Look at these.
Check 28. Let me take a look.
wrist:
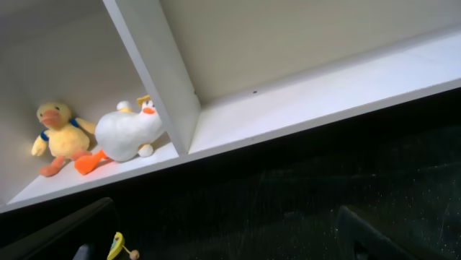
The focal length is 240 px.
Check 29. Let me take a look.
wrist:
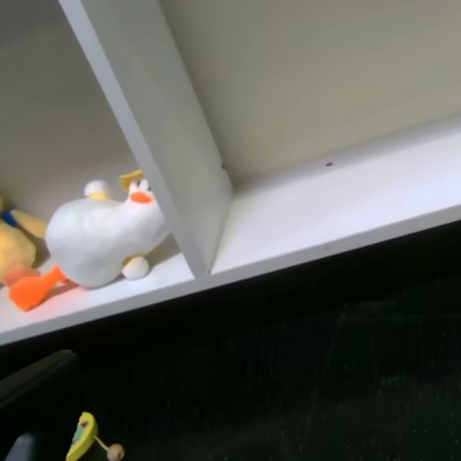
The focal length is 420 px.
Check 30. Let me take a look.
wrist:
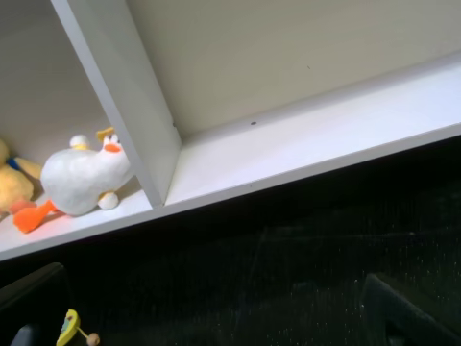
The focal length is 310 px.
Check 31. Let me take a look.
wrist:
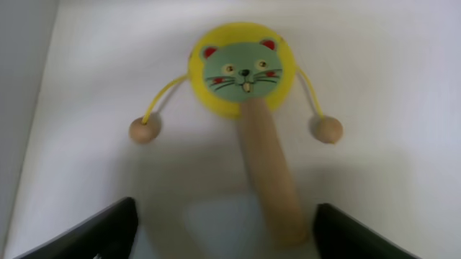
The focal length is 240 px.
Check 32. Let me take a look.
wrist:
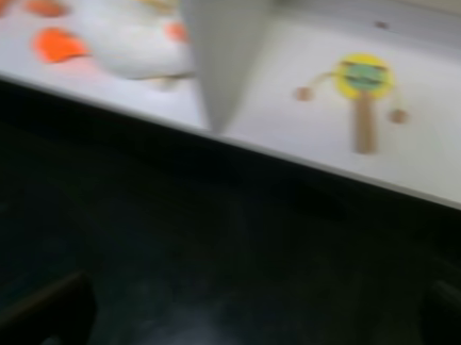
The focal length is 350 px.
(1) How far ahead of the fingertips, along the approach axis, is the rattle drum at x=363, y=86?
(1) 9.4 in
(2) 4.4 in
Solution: 1
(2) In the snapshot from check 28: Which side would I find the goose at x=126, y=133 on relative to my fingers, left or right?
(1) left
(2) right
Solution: 1
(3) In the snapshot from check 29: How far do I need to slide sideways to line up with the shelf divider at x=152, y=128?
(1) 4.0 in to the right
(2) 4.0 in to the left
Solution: 2
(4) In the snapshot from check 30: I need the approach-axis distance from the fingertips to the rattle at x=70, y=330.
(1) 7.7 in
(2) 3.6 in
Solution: 2
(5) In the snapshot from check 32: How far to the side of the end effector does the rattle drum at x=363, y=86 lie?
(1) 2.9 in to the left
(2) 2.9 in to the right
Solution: 2
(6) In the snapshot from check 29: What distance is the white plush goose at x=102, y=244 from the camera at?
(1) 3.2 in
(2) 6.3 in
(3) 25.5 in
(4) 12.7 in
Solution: 4
